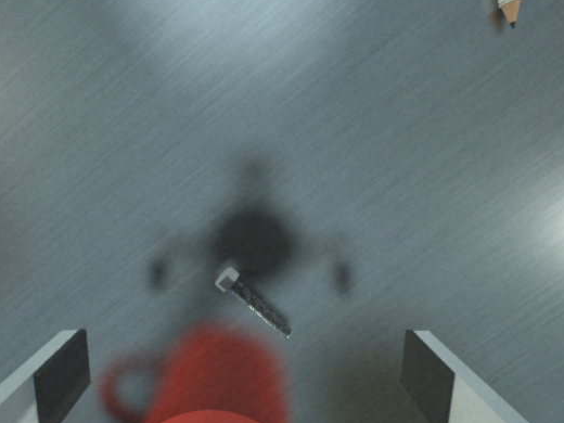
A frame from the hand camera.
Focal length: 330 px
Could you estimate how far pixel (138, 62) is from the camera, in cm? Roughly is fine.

I'd say 13 centimetres.

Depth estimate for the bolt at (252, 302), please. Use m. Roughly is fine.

Its depth is about 0.14 metres.

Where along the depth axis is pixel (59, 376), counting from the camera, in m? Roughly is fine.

I'd estimate 0.09 metres.

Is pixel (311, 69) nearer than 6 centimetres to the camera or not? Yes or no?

No.

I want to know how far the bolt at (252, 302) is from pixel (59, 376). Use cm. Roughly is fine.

Around 8 centimetres, point to point.

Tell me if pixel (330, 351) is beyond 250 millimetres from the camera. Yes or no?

No.

